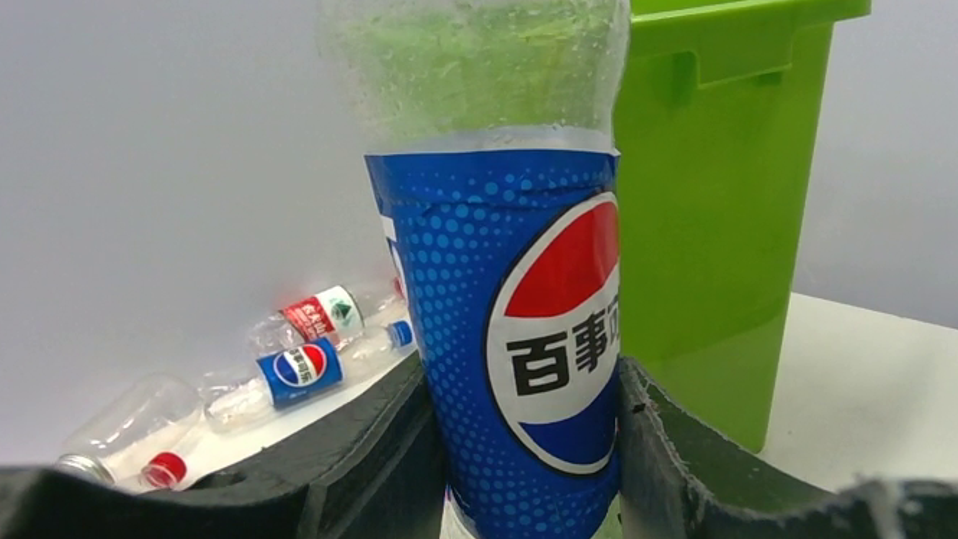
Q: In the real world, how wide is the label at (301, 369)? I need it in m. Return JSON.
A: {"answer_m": 0.074}
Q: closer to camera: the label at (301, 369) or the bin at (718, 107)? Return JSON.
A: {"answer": "bin"}
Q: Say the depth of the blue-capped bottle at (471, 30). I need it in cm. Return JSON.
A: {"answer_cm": 9.1}
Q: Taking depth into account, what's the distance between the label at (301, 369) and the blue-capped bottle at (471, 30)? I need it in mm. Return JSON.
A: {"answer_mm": 644}
